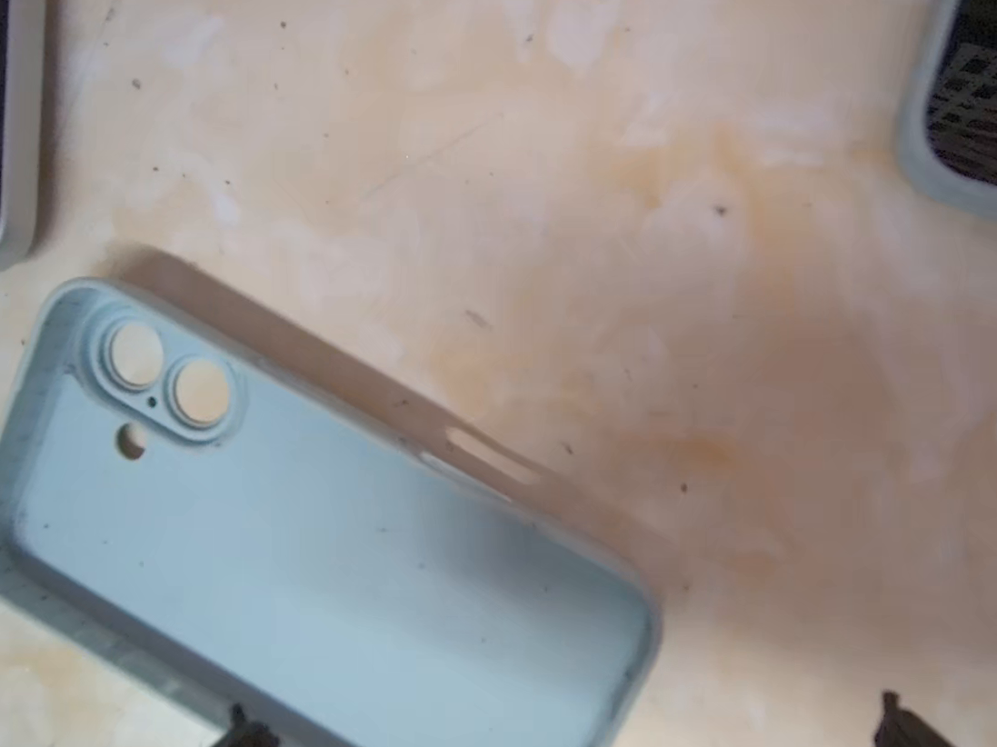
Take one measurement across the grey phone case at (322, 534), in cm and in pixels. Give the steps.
True size ≈ 7.8 cm
Endpoints: (215, 722), (383, 429)
Apparent size = sqrt((383 - 215)^2 + (722 - 429)^2) = 338 px
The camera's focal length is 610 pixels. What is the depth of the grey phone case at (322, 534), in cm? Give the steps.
Distance = focal length * true size / apparent size = 610 * 7.8 / 338 = 14.1 cm
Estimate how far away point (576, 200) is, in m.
0.133
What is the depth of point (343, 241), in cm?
13.7
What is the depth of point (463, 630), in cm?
13.9
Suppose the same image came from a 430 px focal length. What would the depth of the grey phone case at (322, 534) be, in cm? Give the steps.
Distance = focal length * true size / apparent size = 430 * 7.8 / 338 = 9.9 cm
